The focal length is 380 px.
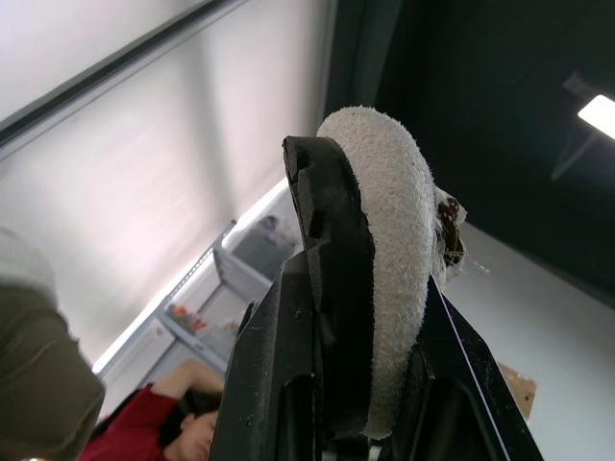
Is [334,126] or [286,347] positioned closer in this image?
[286,347]

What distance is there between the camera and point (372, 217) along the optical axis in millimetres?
71

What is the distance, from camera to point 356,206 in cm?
7.3

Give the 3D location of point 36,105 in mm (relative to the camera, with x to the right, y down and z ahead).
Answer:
(-684, -310, 938)

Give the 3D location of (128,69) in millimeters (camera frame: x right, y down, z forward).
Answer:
(-510, -449, 1057)

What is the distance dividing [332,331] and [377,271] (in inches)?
0.52

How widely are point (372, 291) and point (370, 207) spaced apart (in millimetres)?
16

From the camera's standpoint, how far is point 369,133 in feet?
0.27

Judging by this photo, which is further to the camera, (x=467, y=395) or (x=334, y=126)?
(x=334, y=126)

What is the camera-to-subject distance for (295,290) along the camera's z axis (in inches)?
2.86

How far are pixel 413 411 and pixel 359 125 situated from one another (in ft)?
0.20

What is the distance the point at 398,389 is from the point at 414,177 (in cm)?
4.0

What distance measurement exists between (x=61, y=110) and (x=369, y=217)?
1.16 meters

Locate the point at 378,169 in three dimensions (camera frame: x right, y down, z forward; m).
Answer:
(0.014, -0.012, 0.076)

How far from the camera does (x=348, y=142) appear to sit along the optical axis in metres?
0.09

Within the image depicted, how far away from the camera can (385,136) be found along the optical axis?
81mm

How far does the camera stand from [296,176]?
84mm

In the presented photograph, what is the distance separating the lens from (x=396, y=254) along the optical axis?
66 millimetres

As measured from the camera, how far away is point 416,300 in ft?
0.22

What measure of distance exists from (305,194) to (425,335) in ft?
0.12
